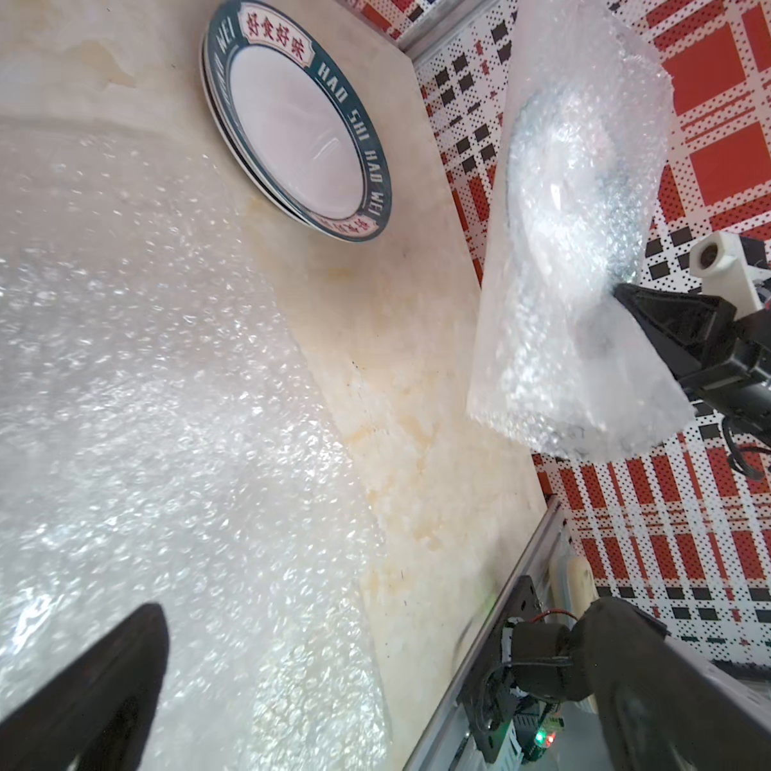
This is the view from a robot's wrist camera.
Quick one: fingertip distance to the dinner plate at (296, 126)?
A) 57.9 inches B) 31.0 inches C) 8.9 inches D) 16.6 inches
D) 16.6 inches

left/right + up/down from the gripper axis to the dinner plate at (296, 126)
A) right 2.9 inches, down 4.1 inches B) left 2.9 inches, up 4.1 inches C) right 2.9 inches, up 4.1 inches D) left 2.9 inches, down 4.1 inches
B) left 2.9 inches, up 4.1 inches

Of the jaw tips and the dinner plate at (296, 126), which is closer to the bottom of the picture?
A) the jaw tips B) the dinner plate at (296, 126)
A) the jaw tips

